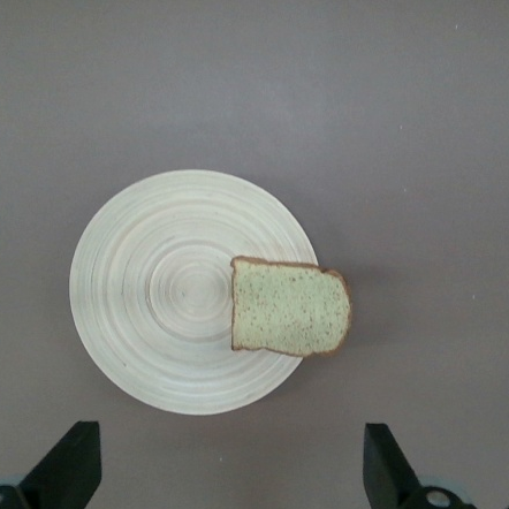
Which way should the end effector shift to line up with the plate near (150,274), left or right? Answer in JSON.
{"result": "left"}

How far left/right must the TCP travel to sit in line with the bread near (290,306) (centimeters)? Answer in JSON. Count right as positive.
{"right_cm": 4.2}

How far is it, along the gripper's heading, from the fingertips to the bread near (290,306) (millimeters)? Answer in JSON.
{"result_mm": 352}

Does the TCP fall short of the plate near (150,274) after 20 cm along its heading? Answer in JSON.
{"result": true}

